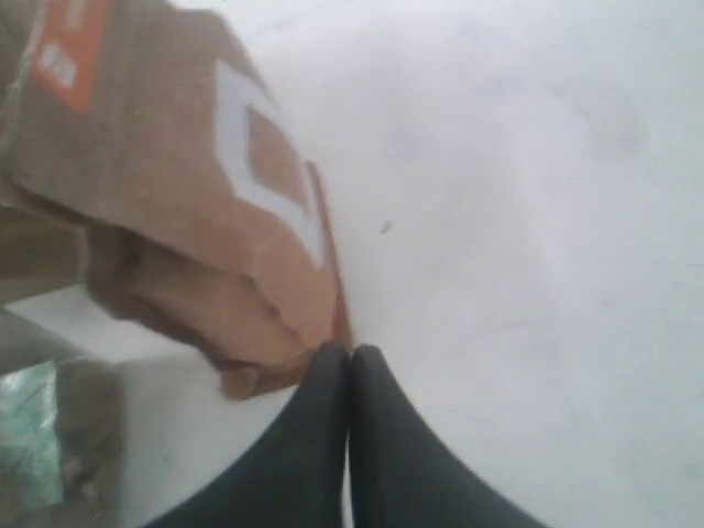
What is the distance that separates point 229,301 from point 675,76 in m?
0.258

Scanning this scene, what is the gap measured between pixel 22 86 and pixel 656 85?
0.288 m

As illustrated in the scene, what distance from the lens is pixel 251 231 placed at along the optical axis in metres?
0.162

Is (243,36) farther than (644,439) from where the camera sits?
Yes

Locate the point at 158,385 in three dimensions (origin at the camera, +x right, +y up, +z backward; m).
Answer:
(-0.095, -0.071, -0.269)

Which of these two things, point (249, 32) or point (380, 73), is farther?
point (249, 32)

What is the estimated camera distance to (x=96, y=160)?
0.124 meters

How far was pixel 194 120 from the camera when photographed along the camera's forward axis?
17.7cm

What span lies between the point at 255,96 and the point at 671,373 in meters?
0.199

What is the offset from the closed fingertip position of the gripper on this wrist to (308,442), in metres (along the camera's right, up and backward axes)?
(-0.006, 0.003, 0.042)

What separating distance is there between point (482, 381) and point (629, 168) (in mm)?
127

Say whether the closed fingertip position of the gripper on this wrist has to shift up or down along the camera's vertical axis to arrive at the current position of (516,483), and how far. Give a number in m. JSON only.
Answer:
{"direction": "down", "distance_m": 0.063}

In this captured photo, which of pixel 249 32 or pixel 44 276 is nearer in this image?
pixel 44 276

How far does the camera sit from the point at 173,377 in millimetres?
269

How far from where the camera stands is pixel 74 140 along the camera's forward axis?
120 millimetres

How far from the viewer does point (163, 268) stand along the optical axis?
15.5 cm

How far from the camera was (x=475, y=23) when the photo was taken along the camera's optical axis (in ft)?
1.103

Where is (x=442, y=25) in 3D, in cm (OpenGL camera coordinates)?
(5.7, 13.5, -34.2)

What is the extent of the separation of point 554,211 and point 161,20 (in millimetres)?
191

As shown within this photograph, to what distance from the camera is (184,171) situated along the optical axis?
15.4cm

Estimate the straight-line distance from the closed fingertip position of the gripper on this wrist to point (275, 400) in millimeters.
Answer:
142

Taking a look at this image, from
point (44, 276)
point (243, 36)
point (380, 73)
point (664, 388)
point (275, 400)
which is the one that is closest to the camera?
point (664, 388)

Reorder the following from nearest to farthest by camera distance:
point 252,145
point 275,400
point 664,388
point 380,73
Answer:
point 252,145, point 664,388, point 275,400, point 380,73

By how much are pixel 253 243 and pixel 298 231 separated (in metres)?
0.038

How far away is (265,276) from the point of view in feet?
0.547

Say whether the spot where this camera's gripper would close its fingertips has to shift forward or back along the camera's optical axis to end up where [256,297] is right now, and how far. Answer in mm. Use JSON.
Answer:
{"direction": "forward", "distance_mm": 55}

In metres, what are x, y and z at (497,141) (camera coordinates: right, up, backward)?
(0.079, 0.054, -0.292)
